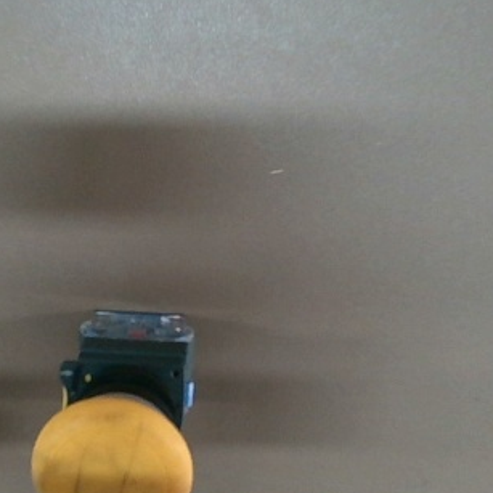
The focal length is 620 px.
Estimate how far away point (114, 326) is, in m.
0.20
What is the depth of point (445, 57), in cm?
19.3
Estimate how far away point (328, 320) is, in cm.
21.8
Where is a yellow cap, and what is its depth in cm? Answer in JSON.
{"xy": [113, 463], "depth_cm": 14.5}
